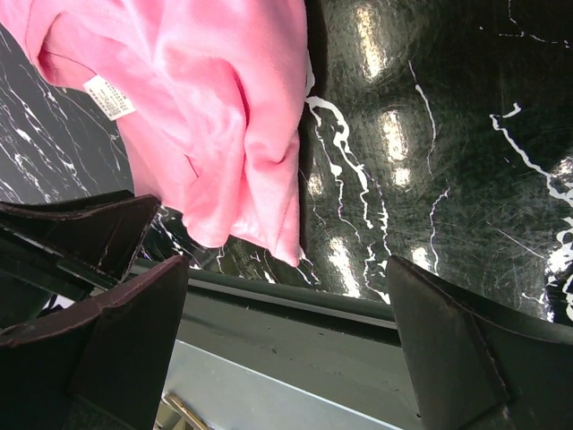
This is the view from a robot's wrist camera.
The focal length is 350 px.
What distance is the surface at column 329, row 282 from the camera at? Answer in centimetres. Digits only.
25.5
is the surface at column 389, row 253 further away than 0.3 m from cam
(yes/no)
no
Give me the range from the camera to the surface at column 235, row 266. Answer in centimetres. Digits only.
31.6
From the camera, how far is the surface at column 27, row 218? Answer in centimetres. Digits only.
21.3
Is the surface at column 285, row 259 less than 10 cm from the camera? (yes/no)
no
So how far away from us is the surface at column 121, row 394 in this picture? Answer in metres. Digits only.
0.091
